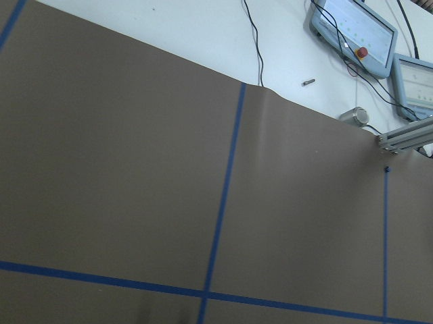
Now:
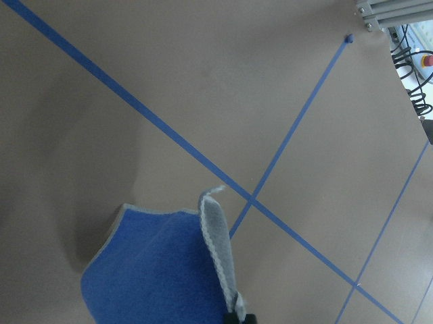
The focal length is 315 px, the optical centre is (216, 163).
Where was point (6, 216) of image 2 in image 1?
out of view
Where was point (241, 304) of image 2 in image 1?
out of view
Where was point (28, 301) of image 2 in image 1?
out of view
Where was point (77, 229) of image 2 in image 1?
out of view
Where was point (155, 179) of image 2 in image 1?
out of view
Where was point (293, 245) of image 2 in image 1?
out of view
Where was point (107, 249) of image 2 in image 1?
out of view
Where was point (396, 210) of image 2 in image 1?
out of view
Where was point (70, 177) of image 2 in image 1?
out of view
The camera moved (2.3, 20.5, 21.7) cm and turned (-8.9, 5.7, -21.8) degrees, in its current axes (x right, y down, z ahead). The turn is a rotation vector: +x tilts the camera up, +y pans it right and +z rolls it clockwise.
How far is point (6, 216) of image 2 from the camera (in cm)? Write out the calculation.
Same point in image 1: out of view, so can't triangulate
Depth ≈ 30.3 cm
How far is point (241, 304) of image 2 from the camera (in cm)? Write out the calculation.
Same point in image 1: out of view, so can't triangulate
Depth ≈ 17.9 cm
